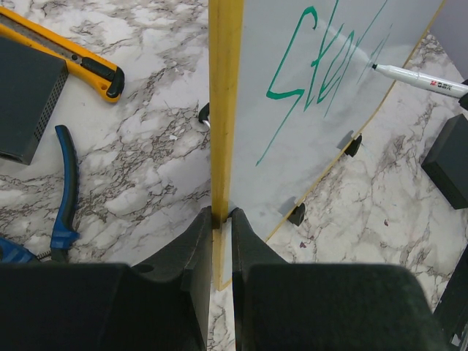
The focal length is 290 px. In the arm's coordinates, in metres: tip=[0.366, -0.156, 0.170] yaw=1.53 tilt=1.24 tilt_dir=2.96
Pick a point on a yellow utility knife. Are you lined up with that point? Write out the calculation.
Yellow utility knife: at (85, 65)
Spot straight below the gripper: (223, 215)
Offset right in the image ≈ -0.100 m
Offset up in the image ≈ 0.164 m
Image right, in the arm's axes = (cos(yaw), sin(yaw)) = (cos(1.53), sin(1.53)) = (0.041, 0.999)
Image up, in the arm's axes = (-sin(yaw), cos(yaw)) = (-0.999, 0.041)
Move = offset right · image right + offset up · image up = -0.100 · (0.041, 0.999) + 0.164 · (-0.999, 0.041) = (-0.168, -0.093) m
New position = tip + move = (0.366, -0.156) + (-0.168, -0.093) = (0.198, -0.249) m
Length of the move = √((-0.168)² + (-0.093)²) = 0.192 m
Lined up (within 0.02 m)? 0.192 ≥ 0.02, so no
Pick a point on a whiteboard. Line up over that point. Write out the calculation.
Whiteboard: at (309, 91)
Spot straight below the gripper: (223, 215)
Offset right in the image ≈ 0.019 m
Offset up in the image ≈ 0.046 m
Image right, in the arm's axes = (cos(yaw), sin(yaw)) = (cos(1.53), sin(1.53)) = (0.041, 0.999)
Image up, in the arm's axes = (-sin(yaw), cos(yaw)) = (-0.999, 0.041)
Move = offset right · image right + offset up · image up = 0.019 · (0.041, 0.999) + 0.046 · (-0.999, 0.041) = (-0.045, 0.021) m
New position = tip + move = (0.366, -0.156) + (-0.045, 0.021) = (0.321, -0.135) m
Length of the move = √((-0.045)² + 0.021²) = 0.050 m
Lined up before moving (within 0.02 m)? 0.050 ≥ 0.02, so no
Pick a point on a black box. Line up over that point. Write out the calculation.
Black box: at (33, 76)
Spot straight below the gripper: (223, 215)
Offset right in the image ≈ -0.137 m
Offset up in the image ≈ 0.139 m
Image right, in the arm's axes = (cos(yaw), sin(yaw)) = (cos(1.53), sin(1.53)) = (0.041, 0.999)
Image up, in the arm's axes = (-sin(yaw), cos(yaw)) = (-0.999, 0.041)
Move = offset right · image right + offset up · image up = -0.137 · (0.041, 0.999) + 0.139 · (-0.999, 0.041) = (-0.144, -0.131) m
New position = tip + move = (0.366, -0.156) + (-0.144, -0.131) = (0.222, -0.287) m
Length of the move = √((-0.144)² + (-0.131)²) = 0.195 m
Lined up before moving (within 0.02 m)? 0.195 ≥ 0.02, so no
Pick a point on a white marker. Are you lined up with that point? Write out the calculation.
White marker: at (444, 87)
Spot straight below the gripper: (223, 215)
Offset right in the image ≈ 0.151 m
Offset up in the image ≈ 0.097 m
Image right, in the arm's axes = (cos(yaw), sin(yaw)) = (cos(1.53), sin(1.53)) = (0.041, 0.999)
Image up, in the arm's axes = (-sin(yaw), cos(yaw)) = (-0.999, 0.041)
Move = offset right · image right + offset up · image up = 0.151 · (0.041, 0.999) + 0.097 · (-0.999, 0.041) = (-0.091, 0.155) m
New position = tip + move = (0.366, -0.156) + (-0.091, 0.155) = (0.275, -0.001) m
Length of the move = √((-0.091)² + 0.155²) = 0.180 m
Lined up (within 0.02 m)? 0.180 ≥ 0.02, so no
